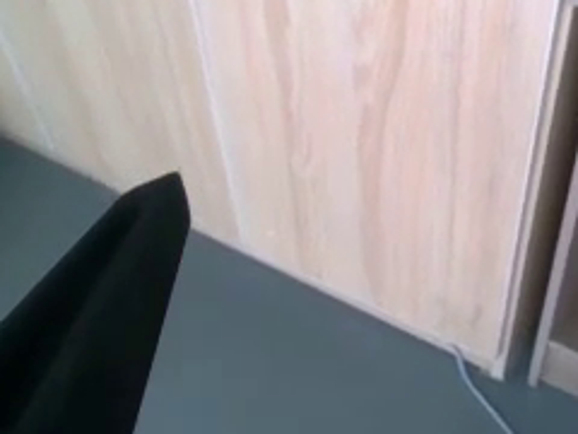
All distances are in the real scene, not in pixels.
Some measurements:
From point column 535, row 319 to point column 547, row 427 it is fifteen centimetres.
The Euclidean distance from point column 410, row 264 to point column 429, row 353 measures twenty-one centimetres.
From the viewpoint of this photo, point column 410, row 264 is ninety-nine centimetres away.
Seen from the camera, point column 376, row 411 lies at a depth of one hundred nine centimetres.
From the lens, point column 348, row 268 is about one hundred nine centimetres away.
